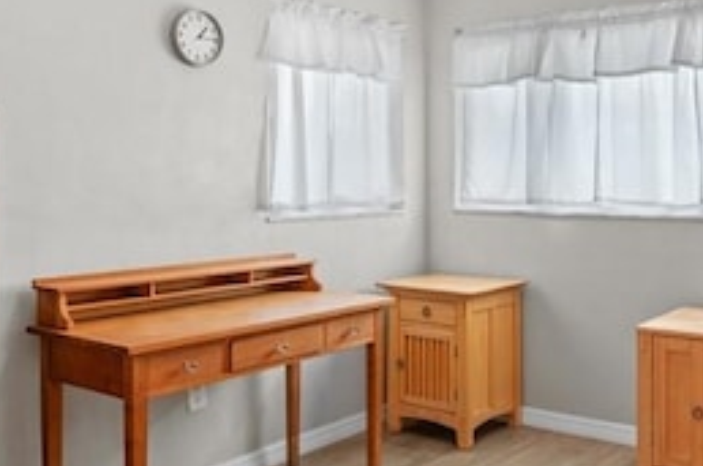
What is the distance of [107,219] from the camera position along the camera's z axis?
130 inches

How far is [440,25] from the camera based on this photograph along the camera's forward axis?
457cm

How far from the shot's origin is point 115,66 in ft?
10.8

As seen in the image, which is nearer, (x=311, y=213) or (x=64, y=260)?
(x=64, y=260)

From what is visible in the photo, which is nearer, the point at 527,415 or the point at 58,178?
the point at 58,178

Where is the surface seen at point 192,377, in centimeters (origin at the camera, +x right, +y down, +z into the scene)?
(-49, 46, 280)

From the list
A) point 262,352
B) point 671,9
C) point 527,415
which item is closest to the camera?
point 262,352

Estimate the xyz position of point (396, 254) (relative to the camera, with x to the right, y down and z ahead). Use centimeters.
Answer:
(27, 11, 453)

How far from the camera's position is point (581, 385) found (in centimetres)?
406

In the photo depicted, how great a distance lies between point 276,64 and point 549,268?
5.62ft

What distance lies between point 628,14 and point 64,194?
102 inches

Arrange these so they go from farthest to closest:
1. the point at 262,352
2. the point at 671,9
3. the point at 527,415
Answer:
the point at 527,415 → the point at 671,9 → the point at 262,352

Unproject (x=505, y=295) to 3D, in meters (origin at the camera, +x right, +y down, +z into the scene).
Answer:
(0.80, 0.32, 4.15)

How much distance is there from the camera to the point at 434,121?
15.3 feet

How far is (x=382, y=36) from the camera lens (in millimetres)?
4319

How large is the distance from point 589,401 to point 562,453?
0.34 meters

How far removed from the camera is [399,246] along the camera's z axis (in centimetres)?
455

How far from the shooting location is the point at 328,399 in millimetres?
4180

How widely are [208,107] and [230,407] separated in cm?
130

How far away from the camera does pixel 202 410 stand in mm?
3647

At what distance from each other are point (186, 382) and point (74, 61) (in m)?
1.28

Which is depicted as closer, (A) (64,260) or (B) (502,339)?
(A) (64,260)

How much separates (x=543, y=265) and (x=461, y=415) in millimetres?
876
